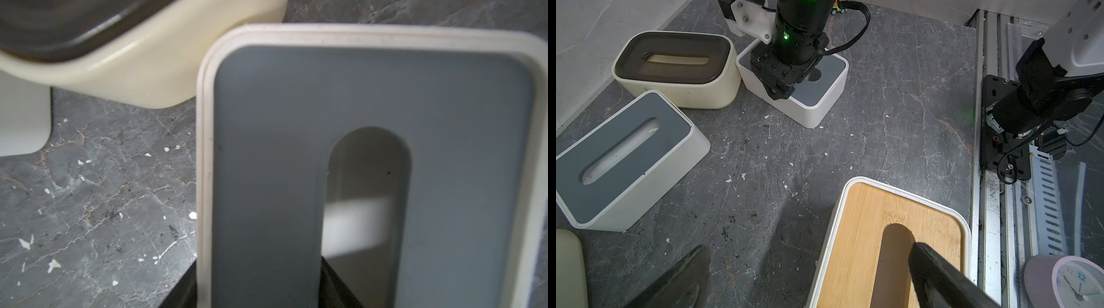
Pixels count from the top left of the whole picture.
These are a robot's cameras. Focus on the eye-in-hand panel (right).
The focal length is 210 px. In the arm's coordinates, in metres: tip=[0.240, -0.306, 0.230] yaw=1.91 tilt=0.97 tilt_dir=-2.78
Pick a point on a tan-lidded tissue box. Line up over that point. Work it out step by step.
Tan-lidded tissue box: pixel (860, 255)
Where the gripper would land: (815, 262)
Gap right in the image ≈ 0.042 m
Gap up in the image ≈ 0.005 m
Image right, in the arm's axes = (cos(yaw), sin(yaw)) = (cos(1.91), sin(1.91)) = (-0.333, 0.943)
Image up, in the arm's axes = (-sin(yaw), cos(yaw)) = (-0.943, -0.333)
Move = gap right * image right + gap up * image up = 0.042 * (-0.333, 0.943) + 0.005 * (-0.943, -0.333) = (-0.019, 0.038) m
Target = tip + move = (0.240, -0.306) + (-0.019, 0.038) = (0.221, -0.268) m
Length of the move = sqrt((-0.019)^2 + 0.038^2) = 0.042 m
Already lined up (within 0.02 m)? 0.042 >= 0.02, so no
